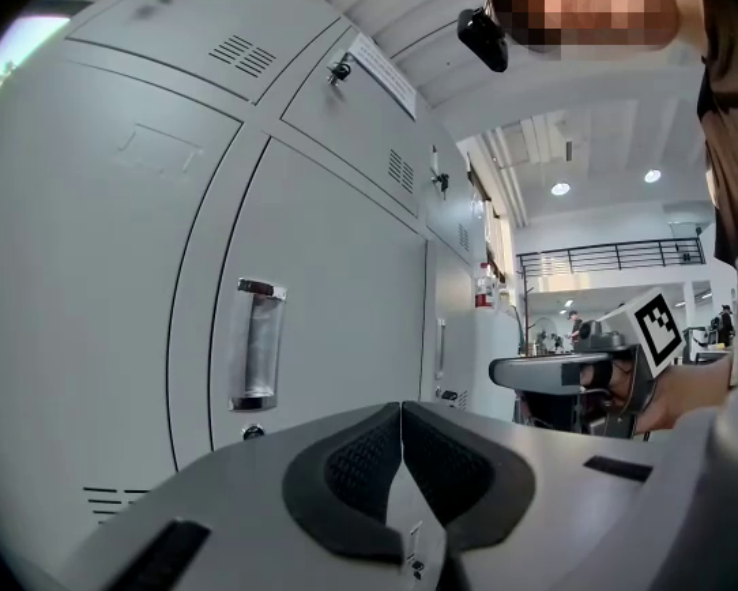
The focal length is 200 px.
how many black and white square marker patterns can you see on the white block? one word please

one

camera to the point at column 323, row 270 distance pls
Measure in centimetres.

21.8 cm

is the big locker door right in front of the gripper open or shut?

it's shut.

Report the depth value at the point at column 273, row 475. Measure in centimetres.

4.8 cm

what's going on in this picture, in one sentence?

a black-tipped gripper is in front of a bank of pale grey metal lockers, with someone holding another device to the right in a bright, high-ceilinged room.

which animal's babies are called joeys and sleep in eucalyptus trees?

the koala

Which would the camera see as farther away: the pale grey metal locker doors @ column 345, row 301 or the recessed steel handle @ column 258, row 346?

the pale grey metal locker doors

